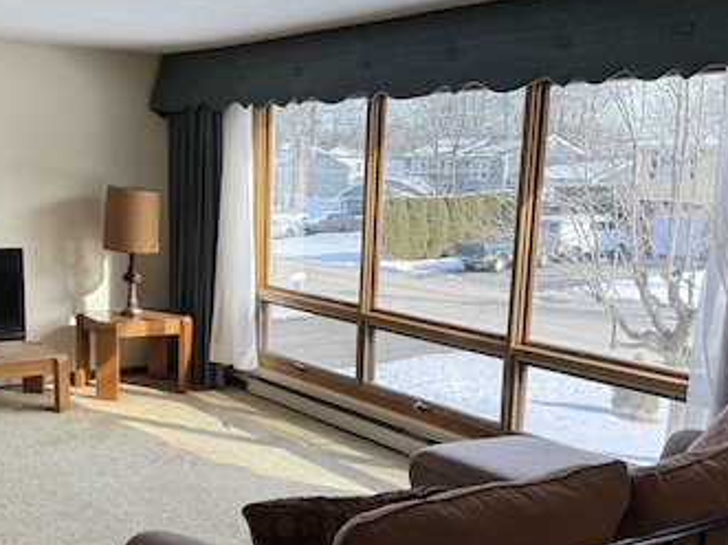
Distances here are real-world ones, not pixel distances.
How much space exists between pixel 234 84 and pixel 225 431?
7.23ft

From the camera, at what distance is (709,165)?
4.07 meters

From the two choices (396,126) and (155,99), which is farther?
(155,99)

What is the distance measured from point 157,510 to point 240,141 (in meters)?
2.89

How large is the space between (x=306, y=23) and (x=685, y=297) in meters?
2.45

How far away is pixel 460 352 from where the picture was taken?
5.26 metres

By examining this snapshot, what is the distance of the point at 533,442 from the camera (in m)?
4.03

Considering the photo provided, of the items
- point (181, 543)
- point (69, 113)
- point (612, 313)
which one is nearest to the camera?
point (181, 543)

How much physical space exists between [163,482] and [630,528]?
3034mm

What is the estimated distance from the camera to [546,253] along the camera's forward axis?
4765 millimetres

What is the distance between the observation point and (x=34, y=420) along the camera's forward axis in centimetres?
576

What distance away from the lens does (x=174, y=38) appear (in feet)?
19.9

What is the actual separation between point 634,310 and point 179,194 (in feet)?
12.1

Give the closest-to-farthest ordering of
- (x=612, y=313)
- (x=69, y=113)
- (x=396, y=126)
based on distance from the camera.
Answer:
1. (x=612, y=313)
2. (x=396, y=126)
3. (x=69, y=113)

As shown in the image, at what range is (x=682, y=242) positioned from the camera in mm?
4177

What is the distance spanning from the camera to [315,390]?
6219 mm

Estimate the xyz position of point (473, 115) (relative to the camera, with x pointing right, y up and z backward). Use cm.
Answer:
(54, 78, -513)

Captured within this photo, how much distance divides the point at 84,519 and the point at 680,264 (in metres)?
2.75

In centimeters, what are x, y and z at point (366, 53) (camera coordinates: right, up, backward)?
(0, 114, -534)

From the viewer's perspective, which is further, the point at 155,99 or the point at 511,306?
the point at 155,99

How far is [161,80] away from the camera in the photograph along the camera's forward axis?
6955mm

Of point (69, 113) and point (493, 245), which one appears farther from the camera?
point (69, 113)

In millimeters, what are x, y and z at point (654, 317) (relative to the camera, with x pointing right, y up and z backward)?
(1221, -198, -4301)
